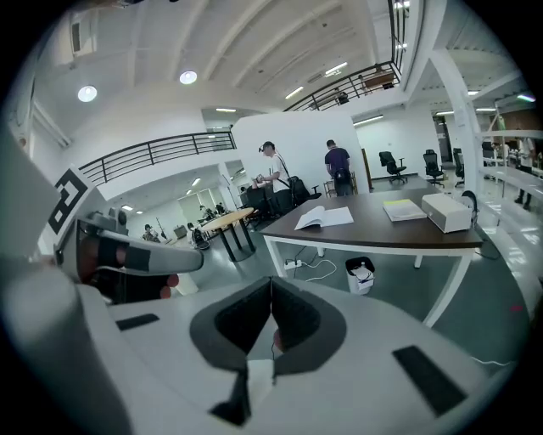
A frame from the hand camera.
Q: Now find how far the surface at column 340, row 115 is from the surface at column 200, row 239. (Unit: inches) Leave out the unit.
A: 192.0
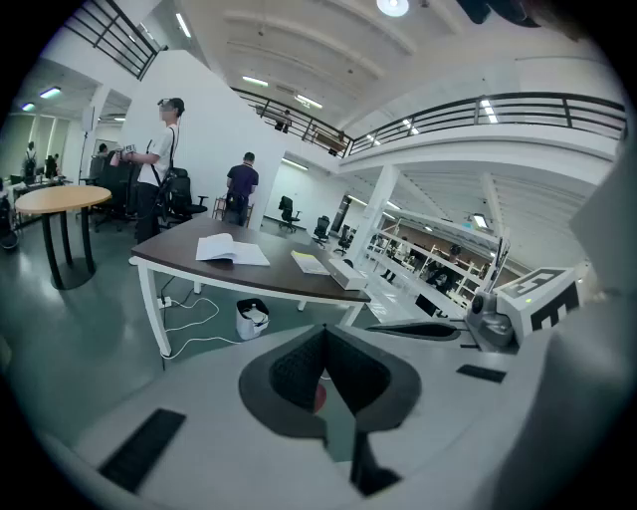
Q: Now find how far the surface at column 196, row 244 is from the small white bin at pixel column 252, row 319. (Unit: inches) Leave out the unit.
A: 25.0
